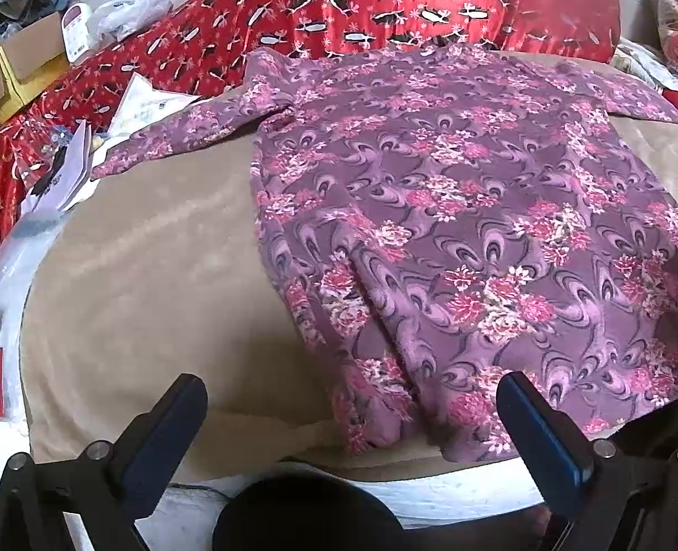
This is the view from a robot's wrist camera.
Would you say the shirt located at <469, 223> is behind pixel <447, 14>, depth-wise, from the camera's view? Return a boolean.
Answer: false
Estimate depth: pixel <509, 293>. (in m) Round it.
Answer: 0.20
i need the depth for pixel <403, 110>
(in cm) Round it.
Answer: 34
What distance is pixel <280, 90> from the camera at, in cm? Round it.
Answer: 36
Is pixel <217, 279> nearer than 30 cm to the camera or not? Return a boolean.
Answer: true
